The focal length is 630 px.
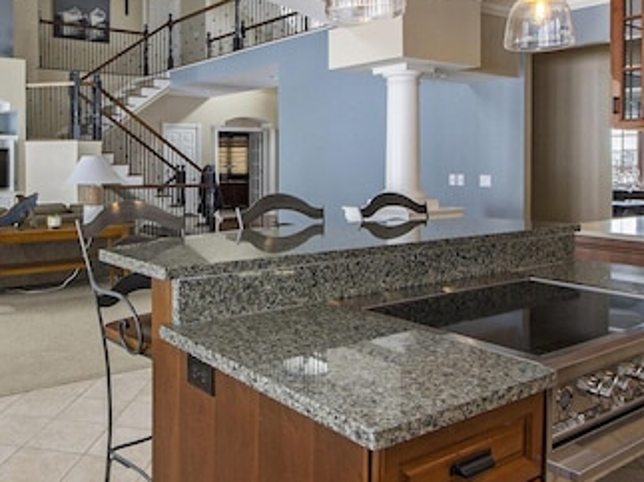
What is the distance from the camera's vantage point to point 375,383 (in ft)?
3.92

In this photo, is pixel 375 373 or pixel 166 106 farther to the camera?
pixel 166 106

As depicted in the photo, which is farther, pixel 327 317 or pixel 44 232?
pixel 44 232

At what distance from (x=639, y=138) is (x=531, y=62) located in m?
1.09

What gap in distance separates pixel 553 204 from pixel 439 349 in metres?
5.37

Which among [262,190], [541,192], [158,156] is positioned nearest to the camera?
[541,192]

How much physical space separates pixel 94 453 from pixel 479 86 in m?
4.80

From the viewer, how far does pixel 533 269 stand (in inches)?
96.9

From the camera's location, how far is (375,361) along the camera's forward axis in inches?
52.1

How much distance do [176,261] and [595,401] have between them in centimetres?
96

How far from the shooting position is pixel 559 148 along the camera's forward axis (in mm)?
6363

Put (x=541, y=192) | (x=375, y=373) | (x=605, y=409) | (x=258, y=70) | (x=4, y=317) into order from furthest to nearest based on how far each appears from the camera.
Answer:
(x=258, y=70)
(x=541, y=192)
(x=4, y=317)
(x=605, y=409)
(x=375, y=373)

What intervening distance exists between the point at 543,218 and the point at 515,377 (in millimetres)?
5516

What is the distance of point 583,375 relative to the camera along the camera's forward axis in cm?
146

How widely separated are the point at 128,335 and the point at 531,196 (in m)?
5.11

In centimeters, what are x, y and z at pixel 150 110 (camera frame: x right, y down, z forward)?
(-282, -215, 999)

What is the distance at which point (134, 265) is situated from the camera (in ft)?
5.07

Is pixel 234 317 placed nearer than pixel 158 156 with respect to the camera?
Yes

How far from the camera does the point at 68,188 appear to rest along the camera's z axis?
840 centimetres

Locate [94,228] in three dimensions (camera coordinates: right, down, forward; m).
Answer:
(-0.74, -0.04, 1.97)

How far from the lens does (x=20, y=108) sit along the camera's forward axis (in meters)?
8.19

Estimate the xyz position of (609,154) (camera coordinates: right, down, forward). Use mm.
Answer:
(2449, -792, 6089)

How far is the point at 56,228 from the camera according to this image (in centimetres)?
529
